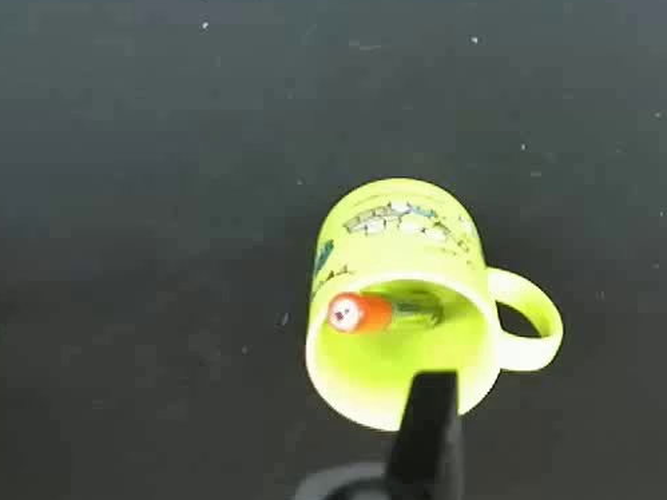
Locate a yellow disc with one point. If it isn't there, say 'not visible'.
not visible
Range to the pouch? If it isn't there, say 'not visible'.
not visible
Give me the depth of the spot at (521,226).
roughly 20.1 inches
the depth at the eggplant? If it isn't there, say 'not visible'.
not visible
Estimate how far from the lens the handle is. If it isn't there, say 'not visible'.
roughly 17.9 inches
